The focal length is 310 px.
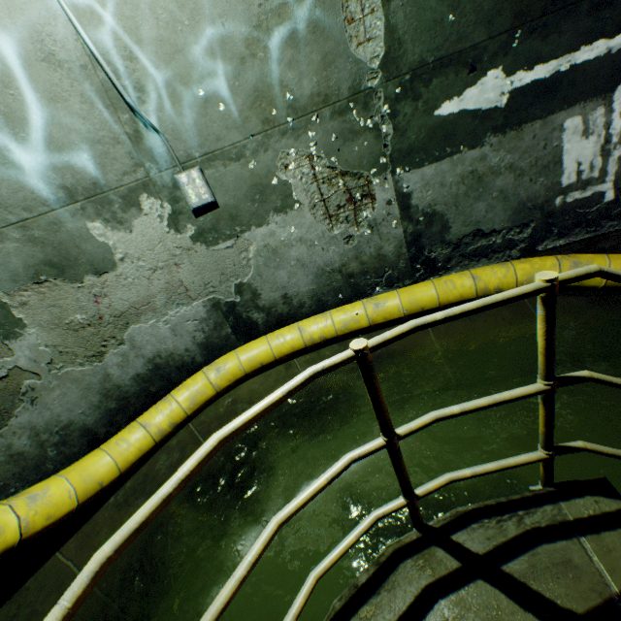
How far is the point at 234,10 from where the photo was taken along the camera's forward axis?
8.82 feet

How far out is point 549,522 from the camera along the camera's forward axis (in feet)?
4.98

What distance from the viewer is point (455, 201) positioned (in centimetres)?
397

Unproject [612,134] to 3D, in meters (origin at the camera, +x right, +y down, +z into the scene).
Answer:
(3.45, -2.01, 3.54)

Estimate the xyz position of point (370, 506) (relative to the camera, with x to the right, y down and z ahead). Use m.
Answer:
(0.54, 1.78, 2.83)

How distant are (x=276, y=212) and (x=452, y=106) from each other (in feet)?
7.65

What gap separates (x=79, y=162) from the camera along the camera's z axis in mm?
3045

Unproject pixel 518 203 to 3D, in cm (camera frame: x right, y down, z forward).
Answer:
(265, -136, 395)

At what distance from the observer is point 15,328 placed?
3072 mm

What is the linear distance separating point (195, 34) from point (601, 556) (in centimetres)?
443

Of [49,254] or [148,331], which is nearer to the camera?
[49,254]

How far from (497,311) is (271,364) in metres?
3.14

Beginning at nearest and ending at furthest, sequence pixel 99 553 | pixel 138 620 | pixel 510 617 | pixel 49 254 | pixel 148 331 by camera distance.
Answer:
pixel 99 553 → pixel 510 617 → pixel 138 620 → pixel 49 254 → pixel 148 331

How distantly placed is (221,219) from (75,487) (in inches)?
126

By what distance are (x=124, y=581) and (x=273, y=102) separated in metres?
4.92

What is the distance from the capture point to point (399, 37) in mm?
3068

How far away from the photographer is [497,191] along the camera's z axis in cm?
390

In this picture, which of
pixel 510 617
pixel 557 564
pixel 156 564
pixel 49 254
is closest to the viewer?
pixel 510 617

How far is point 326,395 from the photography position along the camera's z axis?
13.2 ft

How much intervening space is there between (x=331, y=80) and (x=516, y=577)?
415cm

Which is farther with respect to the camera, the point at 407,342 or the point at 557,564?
the point at 407,342

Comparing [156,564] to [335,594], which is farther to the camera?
[156,564]

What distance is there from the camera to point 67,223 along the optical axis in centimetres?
320
